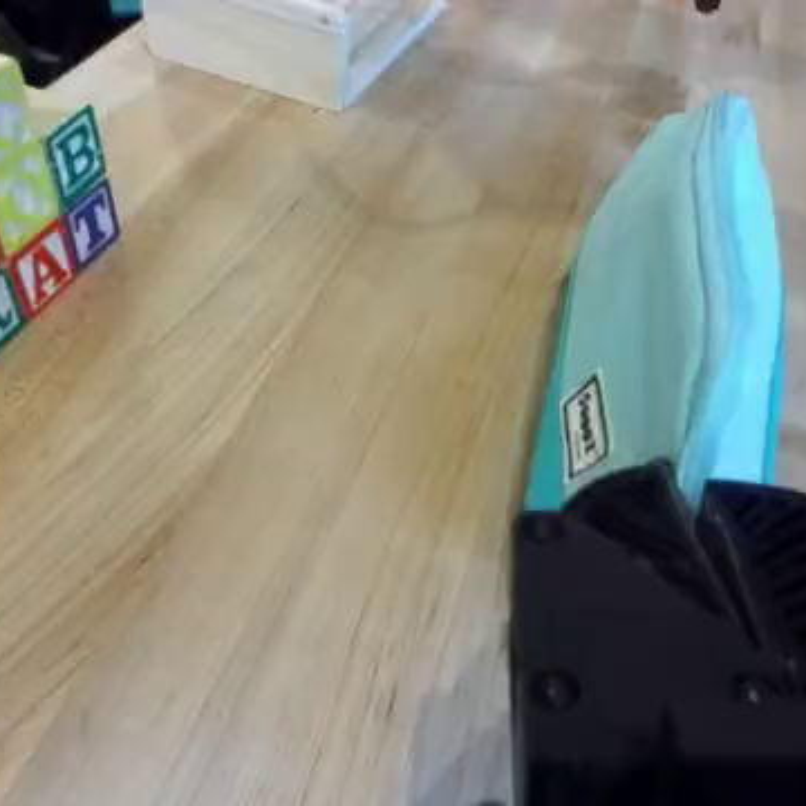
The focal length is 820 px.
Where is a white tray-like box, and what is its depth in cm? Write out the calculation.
Pixel: (305, 48)
Edge pixels: (157, 54), (399, 54)
Size in pixels = 399 − 157 = 242 px
Actual size ≈ 13.1 cm
Depth = focal length × actual size / size in pixels = 820 × 13.1 / 242 = 44.4 cm
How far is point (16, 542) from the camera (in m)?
0.244
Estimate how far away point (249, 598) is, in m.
0.243
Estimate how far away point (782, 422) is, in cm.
32.9
